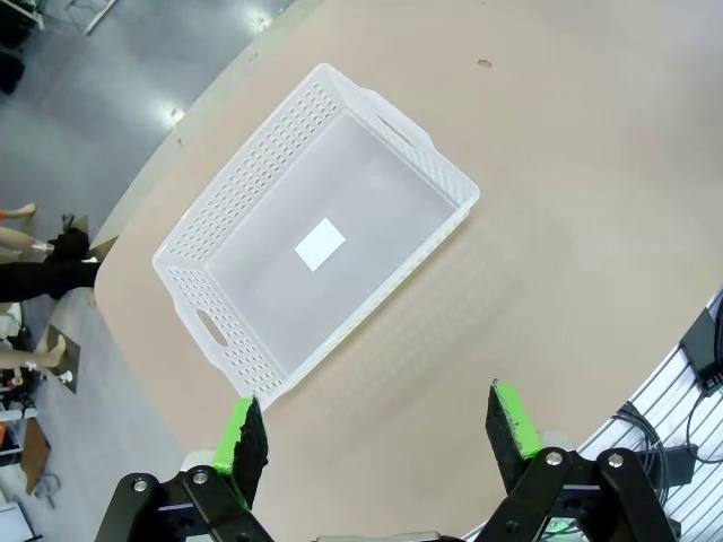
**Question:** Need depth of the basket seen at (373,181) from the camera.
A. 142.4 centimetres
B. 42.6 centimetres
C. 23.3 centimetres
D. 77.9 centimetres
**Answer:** B. 42.6 centimetres

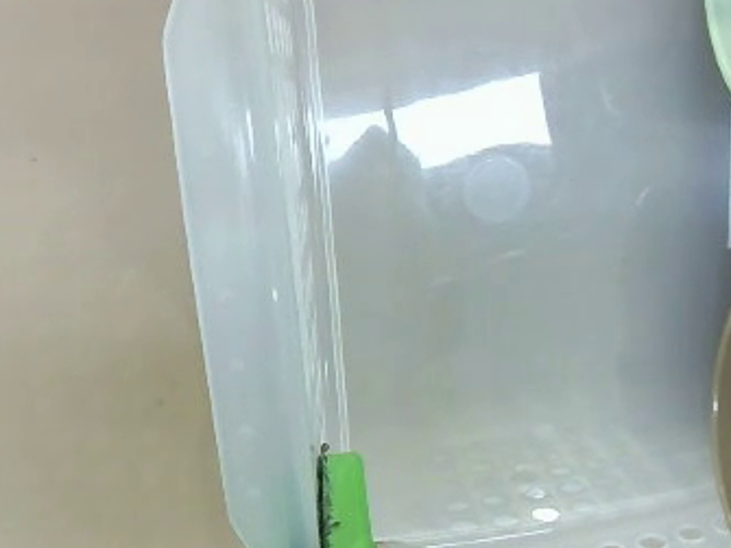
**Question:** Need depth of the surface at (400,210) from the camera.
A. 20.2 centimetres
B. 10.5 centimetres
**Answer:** A. 20.2 centimetres

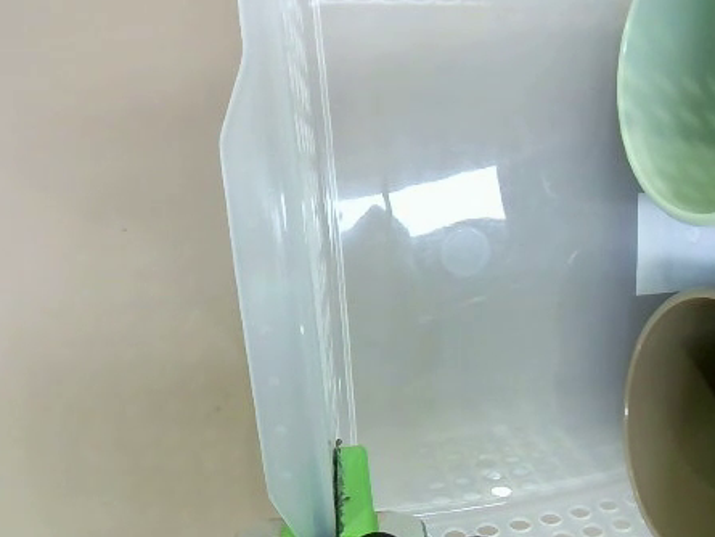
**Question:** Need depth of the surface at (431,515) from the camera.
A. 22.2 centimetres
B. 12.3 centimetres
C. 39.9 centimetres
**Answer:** A. 22.2 centimetres

